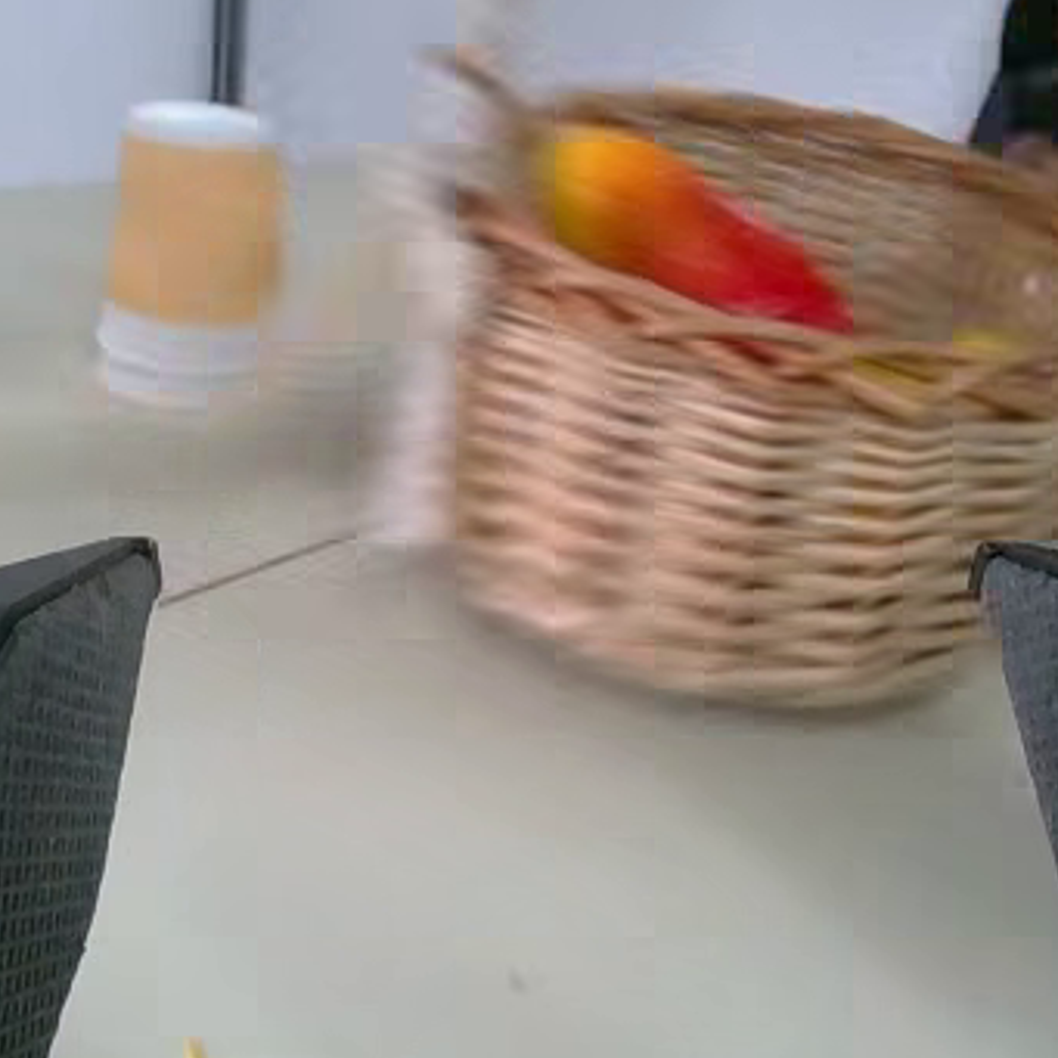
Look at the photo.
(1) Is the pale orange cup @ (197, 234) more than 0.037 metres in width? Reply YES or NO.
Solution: YES.
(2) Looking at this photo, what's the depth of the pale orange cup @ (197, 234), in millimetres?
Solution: About 421 millimetres.
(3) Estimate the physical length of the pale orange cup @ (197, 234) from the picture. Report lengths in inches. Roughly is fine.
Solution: About 4 inches.
